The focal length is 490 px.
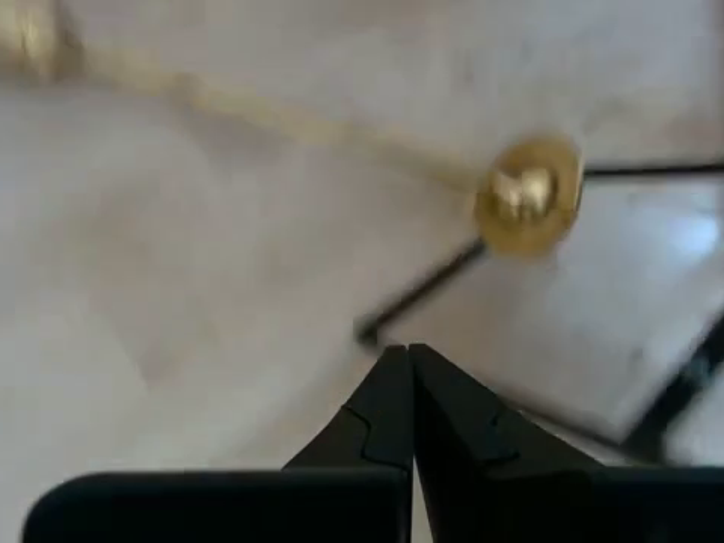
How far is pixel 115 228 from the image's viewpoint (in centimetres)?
18.5

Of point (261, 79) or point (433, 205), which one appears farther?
point (433, 205)

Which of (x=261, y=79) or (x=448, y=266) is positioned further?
(x=448, y=266)

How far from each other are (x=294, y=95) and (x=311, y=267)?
78mm

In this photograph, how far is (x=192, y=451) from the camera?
212 millimetres

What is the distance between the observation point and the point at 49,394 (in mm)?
180

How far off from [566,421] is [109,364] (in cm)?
31.3

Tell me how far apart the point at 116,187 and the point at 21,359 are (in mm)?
71

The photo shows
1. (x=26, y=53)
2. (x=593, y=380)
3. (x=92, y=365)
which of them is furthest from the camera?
(x=593, y=380)

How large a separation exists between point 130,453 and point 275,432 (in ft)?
0.21

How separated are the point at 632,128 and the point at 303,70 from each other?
264 mm

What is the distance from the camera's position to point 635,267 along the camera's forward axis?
385 millimetres

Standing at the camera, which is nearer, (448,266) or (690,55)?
(448,266)

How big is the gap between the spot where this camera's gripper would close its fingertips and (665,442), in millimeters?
89

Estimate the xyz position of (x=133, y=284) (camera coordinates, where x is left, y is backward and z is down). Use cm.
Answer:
(9.0, -19.1, 0.5)

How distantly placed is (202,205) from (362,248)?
8.1cm

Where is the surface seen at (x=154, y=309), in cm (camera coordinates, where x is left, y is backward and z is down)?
(8.4, -19.6, 1.6)

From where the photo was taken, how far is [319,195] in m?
0.23

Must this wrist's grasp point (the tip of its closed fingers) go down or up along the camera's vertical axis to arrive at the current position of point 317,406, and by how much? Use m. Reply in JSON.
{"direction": "down", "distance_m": 0.047}

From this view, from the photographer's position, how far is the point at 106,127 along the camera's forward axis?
179 millimetres

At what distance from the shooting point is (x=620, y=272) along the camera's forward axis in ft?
1.23

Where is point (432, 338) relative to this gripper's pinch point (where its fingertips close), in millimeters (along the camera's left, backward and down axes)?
(-31, -170, 18)

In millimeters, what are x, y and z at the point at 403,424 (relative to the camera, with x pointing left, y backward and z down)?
(-6, -69, 22)

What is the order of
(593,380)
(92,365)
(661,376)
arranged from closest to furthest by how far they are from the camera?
(92,365) < (593,380) < (661,376)

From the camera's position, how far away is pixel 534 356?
331mm

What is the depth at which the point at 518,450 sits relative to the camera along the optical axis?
0.06m

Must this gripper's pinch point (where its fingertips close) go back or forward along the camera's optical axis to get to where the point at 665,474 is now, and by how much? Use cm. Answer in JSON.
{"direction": "back", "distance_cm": 7.4}
